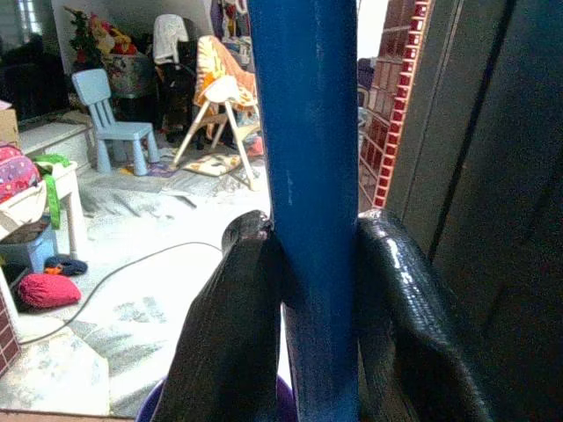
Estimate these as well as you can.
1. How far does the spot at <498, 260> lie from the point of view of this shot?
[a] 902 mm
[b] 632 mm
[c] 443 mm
b
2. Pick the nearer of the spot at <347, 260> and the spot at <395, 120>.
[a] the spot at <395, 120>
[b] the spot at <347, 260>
b
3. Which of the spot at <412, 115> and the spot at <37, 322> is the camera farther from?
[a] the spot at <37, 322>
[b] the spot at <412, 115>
a
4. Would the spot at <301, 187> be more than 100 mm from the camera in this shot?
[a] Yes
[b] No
b
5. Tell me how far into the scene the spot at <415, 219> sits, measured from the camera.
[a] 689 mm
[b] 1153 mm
a
